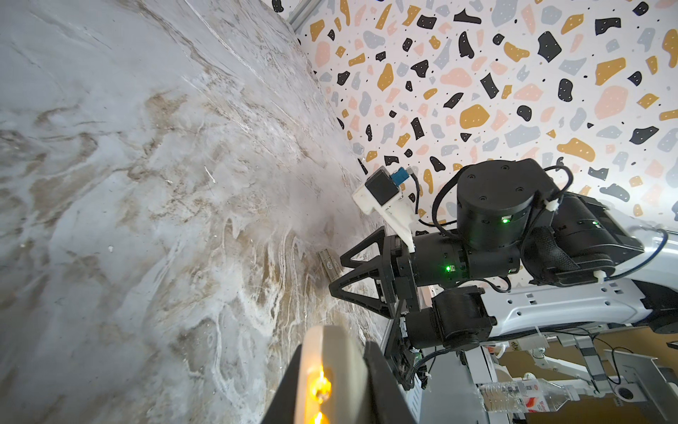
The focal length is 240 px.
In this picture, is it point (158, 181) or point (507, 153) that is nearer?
point (158, 181)

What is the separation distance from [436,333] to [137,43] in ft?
1.789

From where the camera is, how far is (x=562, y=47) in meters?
0.528

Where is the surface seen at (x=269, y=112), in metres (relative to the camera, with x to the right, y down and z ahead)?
(-0.106, -0.168, 0.390)

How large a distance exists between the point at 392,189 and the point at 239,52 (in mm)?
343

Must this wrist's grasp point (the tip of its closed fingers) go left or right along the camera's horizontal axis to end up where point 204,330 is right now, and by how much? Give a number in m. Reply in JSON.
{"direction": "left", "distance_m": 0.101}

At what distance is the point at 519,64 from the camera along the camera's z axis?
0.558 meters

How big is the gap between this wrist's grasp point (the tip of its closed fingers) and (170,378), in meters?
0.135

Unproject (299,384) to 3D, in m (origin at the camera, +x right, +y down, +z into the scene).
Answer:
(-0.010, 0.043, 0.068)

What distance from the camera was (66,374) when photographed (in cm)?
12.6

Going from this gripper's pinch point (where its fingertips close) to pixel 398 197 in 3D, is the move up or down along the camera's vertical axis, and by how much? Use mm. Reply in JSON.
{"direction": "up", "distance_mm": 76}

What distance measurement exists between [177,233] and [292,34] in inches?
26.05

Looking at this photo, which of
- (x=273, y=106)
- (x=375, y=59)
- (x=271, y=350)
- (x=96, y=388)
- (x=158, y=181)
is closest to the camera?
(x=96, y=388)

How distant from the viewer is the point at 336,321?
0.320m

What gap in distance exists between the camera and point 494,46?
565mm

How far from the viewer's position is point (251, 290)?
0.235 m

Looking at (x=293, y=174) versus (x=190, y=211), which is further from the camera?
(x=293, y=174)

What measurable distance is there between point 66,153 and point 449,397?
711 millimetres

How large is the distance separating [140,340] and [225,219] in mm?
116

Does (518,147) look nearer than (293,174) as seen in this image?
No

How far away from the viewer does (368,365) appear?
0.080m

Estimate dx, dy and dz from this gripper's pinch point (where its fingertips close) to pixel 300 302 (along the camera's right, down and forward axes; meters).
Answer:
(-0.039, 0.037, 0.187)

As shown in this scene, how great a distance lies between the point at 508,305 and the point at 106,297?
0.482 m

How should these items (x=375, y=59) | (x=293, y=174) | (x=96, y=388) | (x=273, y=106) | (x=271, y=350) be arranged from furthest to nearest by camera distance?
1. (x=375, y=59)
2. (x=273, y=106)
3. (x=293, y=174)
4. (x=271, y=350)
5. (x=96, y=388)

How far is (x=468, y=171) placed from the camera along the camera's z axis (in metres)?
0.221

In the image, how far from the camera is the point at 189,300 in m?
0.187

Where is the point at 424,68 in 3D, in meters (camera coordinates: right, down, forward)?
(0.238, -0.380, 0.624)
